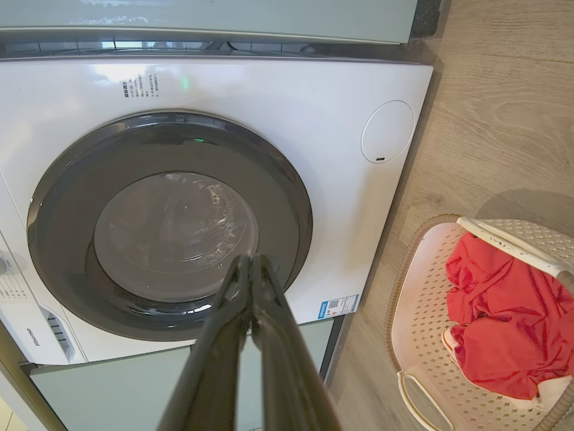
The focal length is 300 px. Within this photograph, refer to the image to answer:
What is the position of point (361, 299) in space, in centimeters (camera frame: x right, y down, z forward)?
(20.3, 23.2, 85.4)

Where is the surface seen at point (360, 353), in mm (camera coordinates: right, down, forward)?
(211, 400, 888)

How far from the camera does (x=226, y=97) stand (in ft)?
1.43

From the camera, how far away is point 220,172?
0.46 meters

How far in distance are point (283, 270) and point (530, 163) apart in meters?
0.43

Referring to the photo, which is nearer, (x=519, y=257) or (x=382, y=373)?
(x=519, y=257)

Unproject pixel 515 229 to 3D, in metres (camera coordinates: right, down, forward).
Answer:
(0.272, 0.017, 0.383)

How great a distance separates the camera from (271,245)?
22.74 inches

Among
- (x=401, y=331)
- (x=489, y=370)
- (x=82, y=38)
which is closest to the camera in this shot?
(x=82, y=38)

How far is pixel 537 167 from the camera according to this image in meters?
0.44

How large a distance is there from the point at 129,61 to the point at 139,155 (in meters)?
0.13

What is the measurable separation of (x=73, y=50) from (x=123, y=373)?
27.30 inches

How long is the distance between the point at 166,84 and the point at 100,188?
18.7 centimetres

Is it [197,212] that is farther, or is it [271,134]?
[197,212]

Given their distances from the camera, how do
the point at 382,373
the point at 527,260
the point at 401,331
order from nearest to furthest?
the point at 527,260, the point at 401,331, the point at 382,373

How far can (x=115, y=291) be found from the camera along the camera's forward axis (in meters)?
0.53

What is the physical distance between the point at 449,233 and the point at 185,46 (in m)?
0.46

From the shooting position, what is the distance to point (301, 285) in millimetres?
704

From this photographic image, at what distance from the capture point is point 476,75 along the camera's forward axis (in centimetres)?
50.2

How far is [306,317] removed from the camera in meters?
0.78

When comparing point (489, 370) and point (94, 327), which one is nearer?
point (489, 370)

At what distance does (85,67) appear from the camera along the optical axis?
359mm

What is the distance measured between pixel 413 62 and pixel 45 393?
3.454 ft
